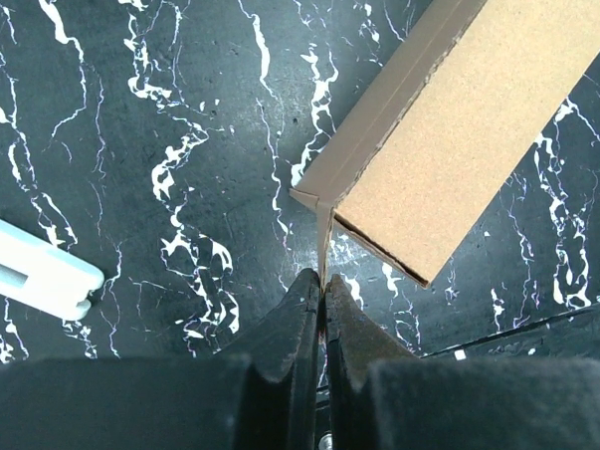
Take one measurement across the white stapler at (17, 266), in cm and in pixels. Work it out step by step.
Actual size ~ 4.6 cm
Endpoints: (6, 296), (31, 234)
Apparent size = sqrt((31 - 6)**2 + (296 - 234)**2) = 67 px
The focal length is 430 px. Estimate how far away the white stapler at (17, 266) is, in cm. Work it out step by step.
Depth = focal length * actual size / apparent size = 430 * 4.6 / 67 = 29.5 cm
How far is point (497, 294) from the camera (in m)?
0.40
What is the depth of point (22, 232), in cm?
31.5
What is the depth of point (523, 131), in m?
0.18
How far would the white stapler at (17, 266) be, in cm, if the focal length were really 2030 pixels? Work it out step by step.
Depth = focal length * actual size / apparent size = 2030 * 4.6 / 67 = 139.4 cm
